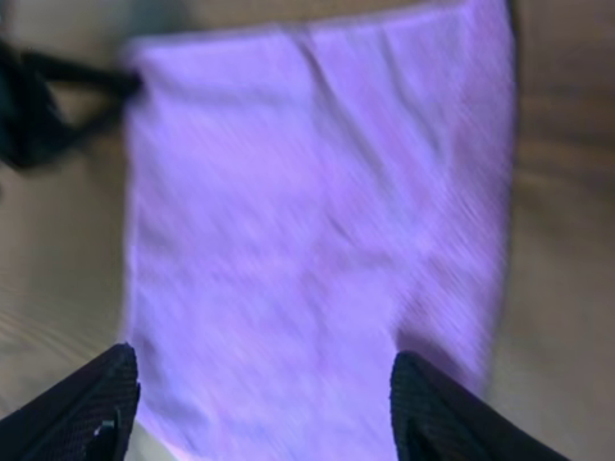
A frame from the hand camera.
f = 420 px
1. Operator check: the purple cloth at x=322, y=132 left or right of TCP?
Right.
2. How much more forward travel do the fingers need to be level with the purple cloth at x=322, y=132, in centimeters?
Around 20.9 cm.
